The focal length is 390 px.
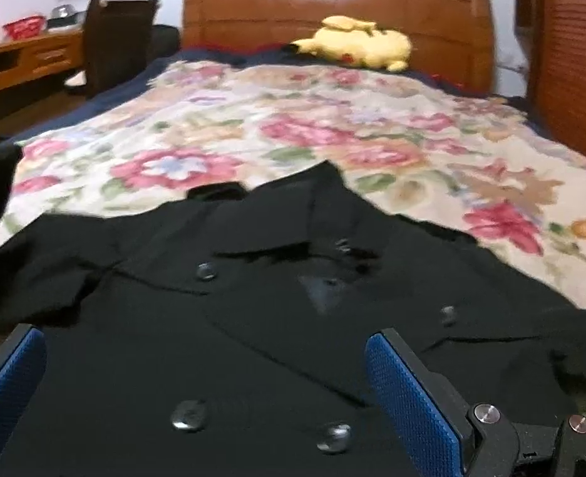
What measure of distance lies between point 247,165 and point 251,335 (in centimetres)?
38.6

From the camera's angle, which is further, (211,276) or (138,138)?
(138,138)

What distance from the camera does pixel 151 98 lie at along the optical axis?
41.23 inches

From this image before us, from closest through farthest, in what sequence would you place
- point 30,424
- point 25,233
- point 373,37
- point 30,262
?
1. point 30,424
2. point 30,262
3. point 25,233
4. point 373,37

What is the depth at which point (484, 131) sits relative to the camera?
3.083 ft

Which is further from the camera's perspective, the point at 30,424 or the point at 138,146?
the point at 138,146

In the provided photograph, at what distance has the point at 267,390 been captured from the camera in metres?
0.26

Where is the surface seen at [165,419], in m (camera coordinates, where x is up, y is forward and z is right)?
(-0.121, 0.226, -0.078)

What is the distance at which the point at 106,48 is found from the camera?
42.16 inches

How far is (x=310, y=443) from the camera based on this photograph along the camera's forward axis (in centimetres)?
22.7

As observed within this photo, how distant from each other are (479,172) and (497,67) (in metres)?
1.31

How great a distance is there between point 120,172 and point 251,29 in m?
1.28

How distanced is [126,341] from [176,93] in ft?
3.33

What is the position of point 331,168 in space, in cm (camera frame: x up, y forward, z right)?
(9.3, 51.3, 5.3)

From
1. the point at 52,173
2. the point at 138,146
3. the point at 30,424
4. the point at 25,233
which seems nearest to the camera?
the point at 30,424

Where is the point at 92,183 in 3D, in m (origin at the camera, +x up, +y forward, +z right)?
(0.084, 0.531, -0.304)

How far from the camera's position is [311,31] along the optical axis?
151.9cm

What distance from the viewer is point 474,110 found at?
1168 millimetres

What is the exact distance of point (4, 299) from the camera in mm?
265

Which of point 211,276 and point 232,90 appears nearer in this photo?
point 211,276

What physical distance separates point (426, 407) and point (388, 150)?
72.9 cm

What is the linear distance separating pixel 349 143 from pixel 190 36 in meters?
1.23

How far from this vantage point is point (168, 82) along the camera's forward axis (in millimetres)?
1221
